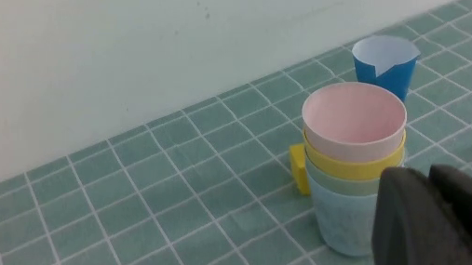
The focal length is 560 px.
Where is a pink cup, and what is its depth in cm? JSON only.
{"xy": [355, 121], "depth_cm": 47.4}
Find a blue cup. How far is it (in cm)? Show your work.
Position in the image: (385, 59)
Opposite edges: (353, 53), (412, 72)
Apparent size = sqrt((412 - 353)^2 + (72 - 53)^2) = 62 px
Real size: about 5.4 cm
Depth = focal length * real size / apparent size = 560 * 5.4 / 62 = 48.8 cm
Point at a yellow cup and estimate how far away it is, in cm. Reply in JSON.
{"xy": [340, 169], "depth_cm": 42.9}
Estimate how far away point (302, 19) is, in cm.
74.1
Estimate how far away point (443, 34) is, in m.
0.782
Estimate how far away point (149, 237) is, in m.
0.540
